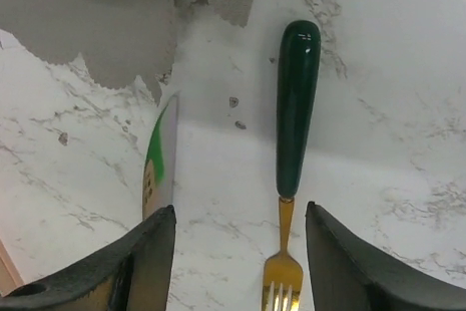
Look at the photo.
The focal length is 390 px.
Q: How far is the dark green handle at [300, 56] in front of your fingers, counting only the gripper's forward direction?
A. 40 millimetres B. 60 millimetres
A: A. 40 millimetres
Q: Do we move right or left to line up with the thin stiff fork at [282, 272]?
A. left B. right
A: B. right
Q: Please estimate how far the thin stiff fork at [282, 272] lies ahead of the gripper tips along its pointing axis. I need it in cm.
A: 1.8 centimetres
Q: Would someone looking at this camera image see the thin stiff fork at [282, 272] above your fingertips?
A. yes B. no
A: B. no
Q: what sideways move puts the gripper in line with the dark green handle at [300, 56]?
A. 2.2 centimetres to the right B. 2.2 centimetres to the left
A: A. 2.2 centimetres to the right
